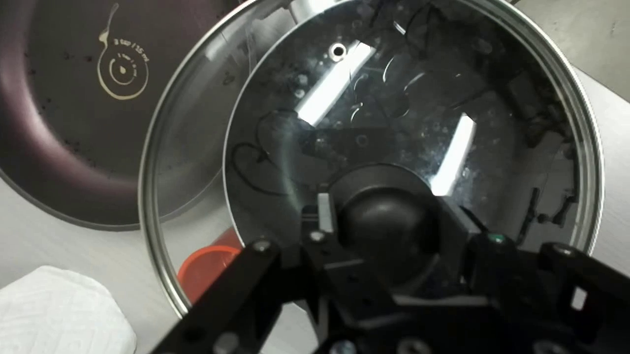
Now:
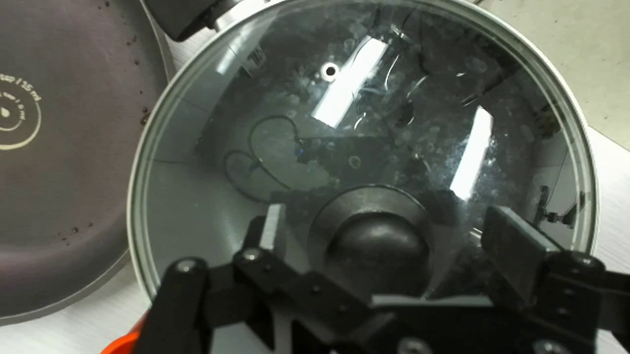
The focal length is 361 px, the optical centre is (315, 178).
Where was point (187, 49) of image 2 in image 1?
[267, 25]
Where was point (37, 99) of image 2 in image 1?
[146, 60]
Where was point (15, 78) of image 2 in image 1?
[130, 43]
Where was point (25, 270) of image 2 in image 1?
[132, 195]
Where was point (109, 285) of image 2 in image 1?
[191, 214]
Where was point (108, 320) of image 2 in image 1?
[189, 242]
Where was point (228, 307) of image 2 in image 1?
on the gripper
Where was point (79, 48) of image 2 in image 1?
[179, 19]
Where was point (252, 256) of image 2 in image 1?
on the gripper
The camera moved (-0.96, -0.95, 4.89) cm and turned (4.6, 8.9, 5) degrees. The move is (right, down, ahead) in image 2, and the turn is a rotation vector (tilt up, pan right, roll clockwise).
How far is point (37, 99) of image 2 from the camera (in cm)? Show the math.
In image 1: (146, 60)
Lens distortion: small
Without the rotation = (146, 60) rotated by (-4.6, -8.9, -5) degrees = (67, 101)
Parallax in x = 67 - 37 = 30 px
Pixels from centre = 67 - 315 = -248 px
Depth = (focal length * move right - pixels from centre * move ahead) / parallax = (361 * (-0.96) - (-248) * 4.89) / 30 = (-346.56 - (-1212.72)) / 30 = 866.16 / 30 = 28.9 cm
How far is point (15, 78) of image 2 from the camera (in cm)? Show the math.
In image 1: (130, 43)
Lens distortion: small
Without the rotation = (130, 43) rotated by (-4.6, -8.9, -5) degrees = (48, 84)
Parallax in x = 48 - 15 = 33 px
Pixels from centre = 48 - 315 = -267 px
Depth = (focal length * move right - pixels from centre * move ahead) / parallax = (361 * (-0.96) - (-267) * 4.89) / 33 = (-346.56 - (-1305.63)) / 33 = 959.07 / 33 = 29.1 cm
